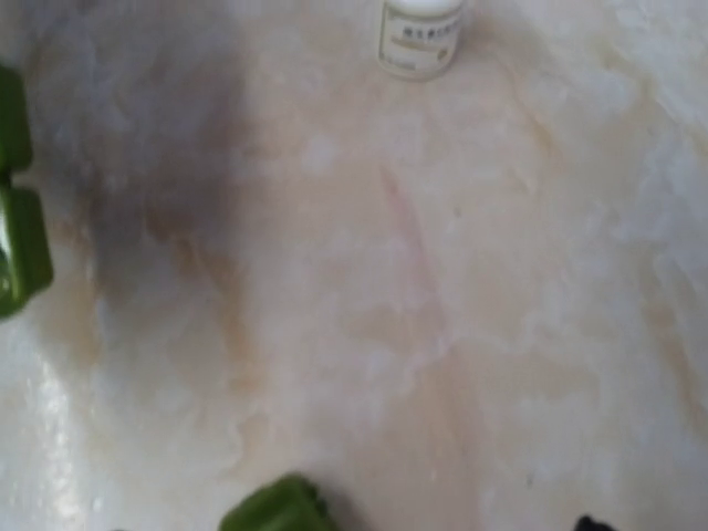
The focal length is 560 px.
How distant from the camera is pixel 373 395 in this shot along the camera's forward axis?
0.17 metres

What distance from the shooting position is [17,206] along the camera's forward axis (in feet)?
0.38

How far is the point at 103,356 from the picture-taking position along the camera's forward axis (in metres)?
0.17

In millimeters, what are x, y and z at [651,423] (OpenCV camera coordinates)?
(97, 51, 165)

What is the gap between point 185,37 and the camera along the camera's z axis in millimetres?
222

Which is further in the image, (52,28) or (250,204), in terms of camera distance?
(52,28)

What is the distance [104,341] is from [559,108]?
0.19m

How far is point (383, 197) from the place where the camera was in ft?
0.64

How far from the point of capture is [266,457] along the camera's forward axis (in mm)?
161

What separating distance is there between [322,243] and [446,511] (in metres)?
0.09

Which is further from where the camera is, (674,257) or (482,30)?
(482,30)

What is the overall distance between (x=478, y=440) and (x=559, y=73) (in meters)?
0.15

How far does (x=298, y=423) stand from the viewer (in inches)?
6.50

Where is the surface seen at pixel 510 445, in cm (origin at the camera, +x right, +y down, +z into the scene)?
(4.9, 5.4, 16.3)

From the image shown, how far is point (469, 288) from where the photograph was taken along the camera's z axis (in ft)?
0.60

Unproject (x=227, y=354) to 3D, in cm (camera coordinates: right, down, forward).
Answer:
(-3.8, 2.8, 17.3)

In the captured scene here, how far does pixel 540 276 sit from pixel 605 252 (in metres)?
0.03

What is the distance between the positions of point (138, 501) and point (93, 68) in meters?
0.17

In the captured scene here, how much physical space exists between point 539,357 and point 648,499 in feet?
0.19

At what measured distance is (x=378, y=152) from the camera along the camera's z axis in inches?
7.92

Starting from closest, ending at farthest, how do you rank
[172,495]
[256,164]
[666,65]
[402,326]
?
[172,495]
[402,326]
[256,164]
[666,65]

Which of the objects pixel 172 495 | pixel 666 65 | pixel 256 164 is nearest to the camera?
pixel 172 495

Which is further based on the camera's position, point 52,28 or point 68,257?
point 52,28
